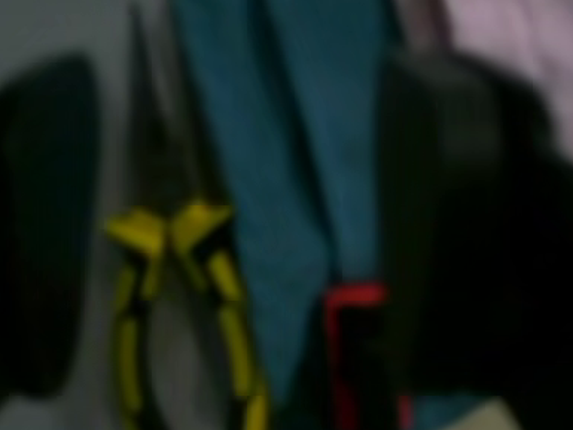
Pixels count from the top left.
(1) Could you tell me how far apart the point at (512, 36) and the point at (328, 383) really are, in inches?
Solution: 5.6
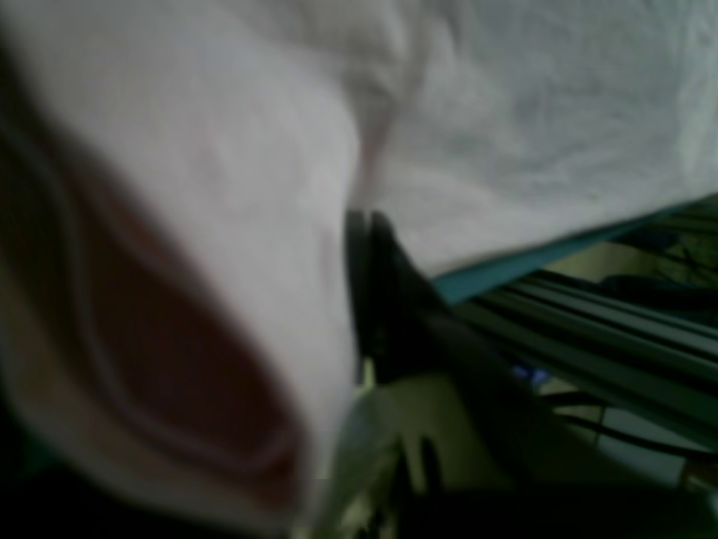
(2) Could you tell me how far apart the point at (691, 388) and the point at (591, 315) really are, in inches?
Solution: 3.1
